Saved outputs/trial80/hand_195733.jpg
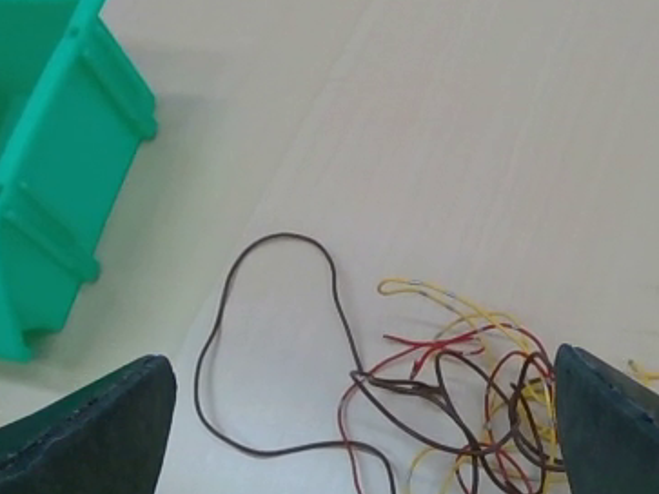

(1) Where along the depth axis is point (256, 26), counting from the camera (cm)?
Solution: 43.9 centimeters
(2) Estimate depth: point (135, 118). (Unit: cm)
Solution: 39.4 centimeters
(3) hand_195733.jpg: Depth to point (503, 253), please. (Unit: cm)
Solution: 32.0 centimeters
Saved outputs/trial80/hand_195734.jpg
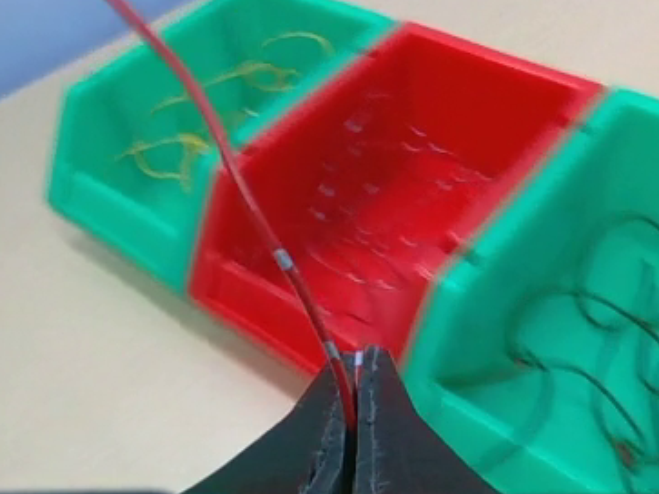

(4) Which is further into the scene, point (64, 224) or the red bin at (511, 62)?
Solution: point (64, 224)
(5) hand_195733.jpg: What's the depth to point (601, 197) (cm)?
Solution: 32.2 centimeters
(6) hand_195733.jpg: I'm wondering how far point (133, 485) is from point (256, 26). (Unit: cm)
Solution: 35.7 centimeters
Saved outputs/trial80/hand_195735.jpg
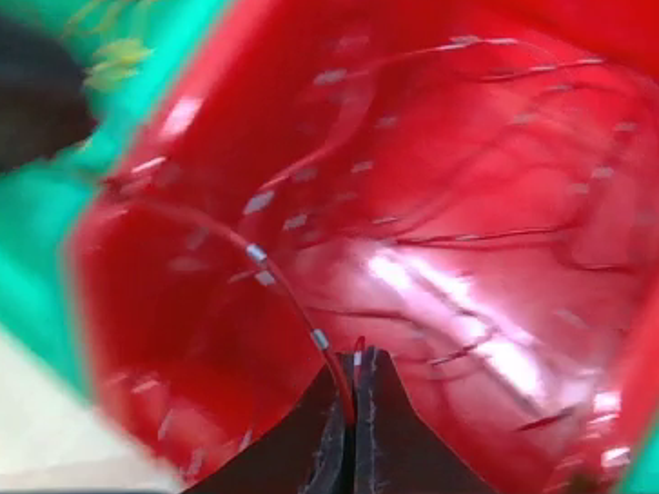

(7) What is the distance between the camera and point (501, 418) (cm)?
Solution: 19.1 centimeters
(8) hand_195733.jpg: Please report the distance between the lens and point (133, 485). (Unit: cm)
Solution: 12.7 centimeters
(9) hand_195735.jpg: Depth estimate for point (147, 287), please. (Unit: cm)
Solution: 17.6 centimeters
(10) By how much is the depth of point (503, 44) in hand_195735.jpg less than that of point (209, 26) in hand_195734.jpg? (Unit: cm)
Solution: 21.9 centimeters
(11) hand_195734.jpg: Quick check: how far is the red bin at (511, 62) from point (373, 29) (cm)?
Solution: 8.0 centimeters
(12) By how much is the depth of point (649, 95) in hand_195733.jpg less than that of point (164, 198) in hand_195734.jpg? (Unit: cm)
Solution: 8.6 centimeters
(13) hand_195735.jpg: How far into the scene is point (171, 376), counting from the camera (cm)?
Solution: 18.5 centimeters
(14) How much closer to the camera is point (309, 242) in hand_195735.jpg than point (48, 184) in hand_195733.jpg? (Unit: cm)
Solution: 11.1 centimeters
